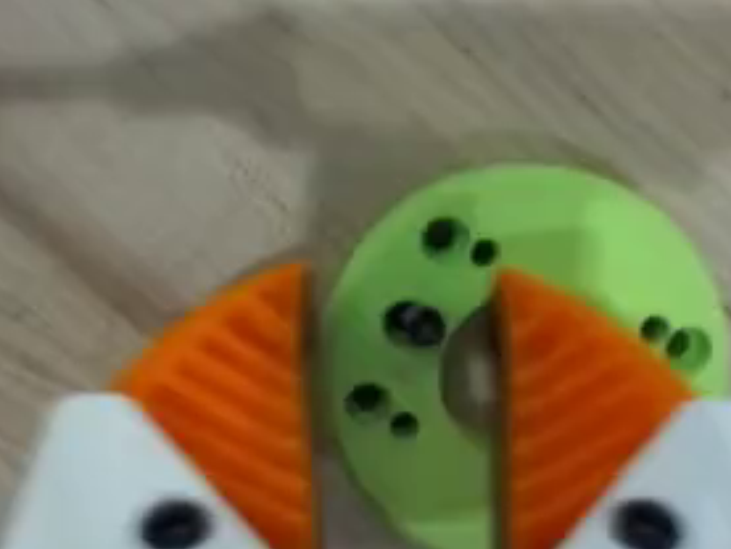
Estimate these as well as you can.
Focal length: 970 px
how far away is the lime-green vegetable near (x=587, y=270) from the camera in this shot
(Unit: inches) 7.9 inches
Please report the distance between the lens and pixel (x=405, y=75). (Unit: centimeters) 21.2 centimeters
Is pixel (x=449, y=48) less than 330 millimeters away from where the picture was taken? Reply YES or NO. YES
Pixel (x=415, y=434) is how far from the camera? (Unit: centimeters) 20.3 centimeters
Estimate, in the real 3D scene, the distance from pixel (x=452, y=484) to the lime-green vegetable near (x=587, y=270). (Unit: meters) 0.053 meters
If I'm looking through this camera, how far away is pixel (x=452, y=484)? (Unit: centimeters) 20.4 centimeters
